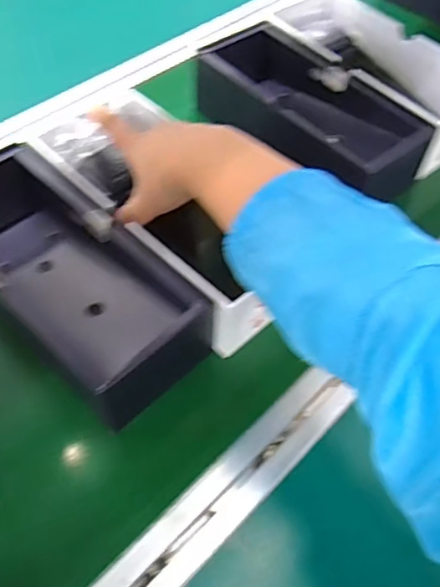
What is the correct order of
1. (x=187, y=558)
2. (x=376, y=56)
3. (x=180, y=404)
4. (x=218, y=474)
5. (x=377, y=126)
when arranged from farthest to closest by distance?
1. (x=376, y=56)
2. (x=377, y=126)
3. (x=180, y=404)
4. (x=218, y=474)
5. (x=187, y=558)

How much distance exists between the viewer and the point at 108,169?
21.04 inches

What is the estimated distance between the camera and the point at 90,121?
507 millimetres

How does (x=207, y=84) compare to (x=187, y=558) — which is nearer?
(x=187, y=558)

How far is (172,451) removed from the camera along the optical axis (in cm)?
47.4

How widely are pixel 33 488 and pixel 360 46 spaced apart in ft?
1.974

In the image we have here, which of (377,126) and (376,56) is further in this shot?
(376,56)

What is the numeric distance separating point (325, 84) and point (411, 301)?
1.449ft

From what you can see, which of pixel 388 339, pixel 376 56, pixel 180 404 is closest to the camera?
pixel 388 339

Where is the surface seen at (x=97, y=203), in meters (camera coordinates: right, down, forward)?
(-0.103, -0.075, 0.460)

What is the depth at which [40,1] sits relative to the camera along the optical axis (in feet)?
3.654

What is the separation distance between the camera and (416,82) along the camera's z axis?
63.4cm

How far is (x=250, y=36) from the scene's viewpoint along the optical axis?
634 millimetres

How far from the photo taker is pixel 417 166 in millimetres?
586

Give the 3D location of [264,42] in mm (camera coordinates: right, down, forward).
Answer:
(52, -285, 634)

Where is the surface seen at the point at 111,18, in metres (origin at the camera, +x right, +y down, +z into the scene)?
(-0.224, -0.565, 1.162)

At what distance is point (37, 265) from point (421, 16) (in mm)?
697

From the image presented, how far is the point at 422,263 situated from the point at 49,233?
374 millimetres

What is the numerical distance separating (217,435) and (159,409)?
0.059 metres

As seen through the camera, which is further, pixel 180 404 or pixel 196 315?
pixel 180 404

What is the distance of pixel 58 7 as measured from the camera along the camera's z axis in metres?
1.131

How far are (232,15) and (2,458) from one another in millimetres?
651

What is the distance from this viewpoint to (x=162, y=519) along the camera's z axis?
14.68 inches
